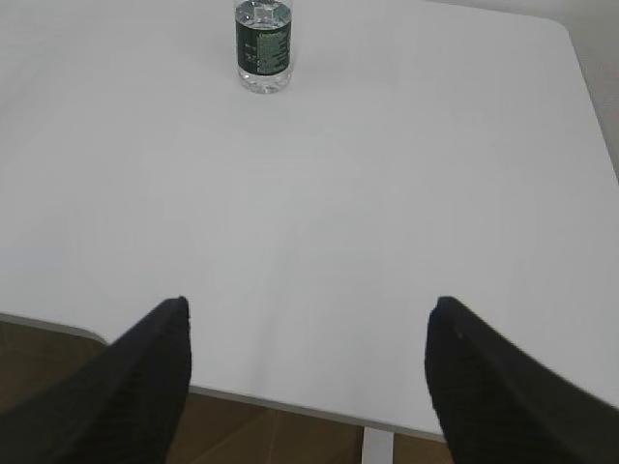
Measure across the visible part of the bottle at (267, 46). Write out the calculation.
True span ≈ 5.5 cm
Edge pixels: (237, 46), (289, 46)
Span in the image = 289 − 237 = 52 px
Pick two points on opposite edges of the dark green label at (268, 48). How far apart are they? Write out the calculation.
True span ≈ 5.5 cm
Edge pixels: (236, 48), (289, 49)
Span in the image = √((289 − 236)² + (49 − 48)²) = 53 px
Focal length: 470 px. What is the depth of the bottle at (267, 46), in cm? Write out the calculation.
Depth = focal length × true span / span in the image = 470 × 5.5 / 52 = 49.7 cm
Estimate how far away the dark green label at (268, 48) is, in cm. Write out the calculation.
Depth = focal length × true span / span in the image = 470 × 5.5 / 53 = 48.8 cm
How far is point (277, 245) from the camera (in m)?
0.408
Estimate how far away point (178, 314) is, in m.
0.106
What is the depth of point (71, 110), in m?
0.491
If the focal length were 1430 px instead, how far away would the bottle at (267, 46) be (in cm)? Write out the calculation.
Depth = focal length × true span / span in the image = 1430 × 5.5 / 52 = 151.2 cm
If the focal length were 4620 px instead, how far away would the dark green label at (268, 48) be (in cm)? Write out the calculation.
Depth = focal length × true span / span in the image = 4620 × 5.5 / 53 = 479.4 cm
